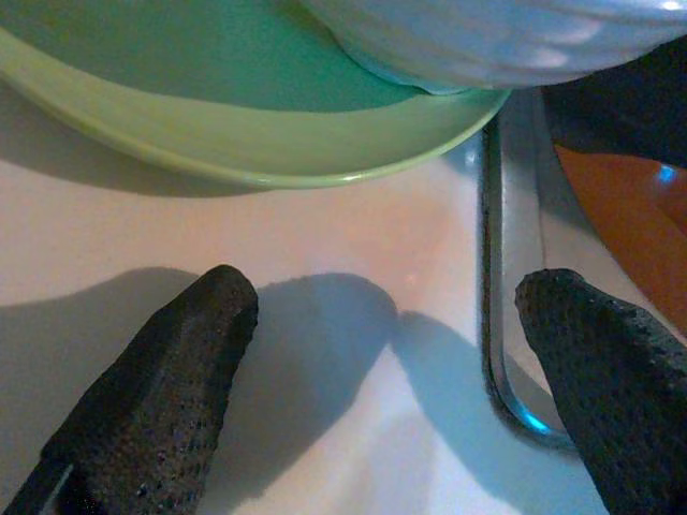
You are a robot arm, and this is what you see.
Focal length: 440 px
<question>What's the depth of the point at (308, 343) in this frame? Give it in centimeters.</question>
<answer>roughly 11.0 centimetres</answer>
<question>What's the depth to the point at (259, 357)? Give it in centimeters.</question>
<answer>roughly 10.4 centimetres</answer>
<question>please estimate depth for the point at (404, 323)
Give it in centimeters.</question>
<answer>roughly 12.2 centimetres</answer>
